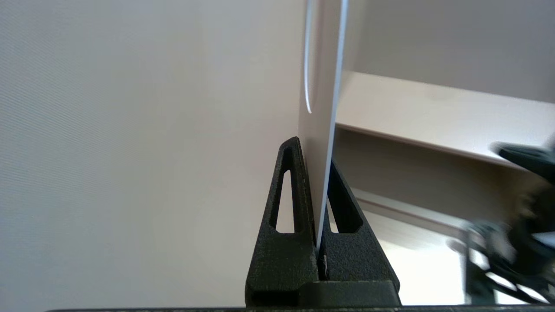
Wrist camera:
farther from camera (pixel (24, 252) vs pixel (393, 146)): pixel (393, 146)
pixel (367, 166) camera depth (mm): 1268
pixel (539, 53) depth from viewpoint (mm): 943
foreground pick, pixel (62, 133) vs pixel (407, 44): pixel (62, 133)
